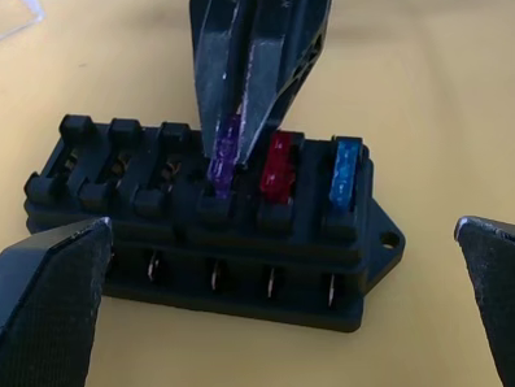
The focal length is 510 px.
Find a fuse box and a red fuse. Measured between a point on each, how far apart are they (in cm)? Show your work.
Fuse box: at (209, 224), depth: about 12.4 cm
Red fuse: at (279, 160), depth: about 12.5 cm
Gap in the image plane: about 2.3 cm
Depth gap = 12.5 - 12.4 = 0.1 cm
Distance = sqrt(gap in the image plane^2 + depth gap^2) = sqrt(2.3^2 + 0.1^2) = 2.3 cm
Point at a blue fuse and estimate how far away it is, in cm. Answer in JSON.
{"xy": [345, 168], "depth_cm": 12.1}
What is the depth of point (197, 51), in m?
0.13
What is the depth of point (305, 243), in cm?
11.9
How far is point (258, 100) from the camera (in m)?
0.12
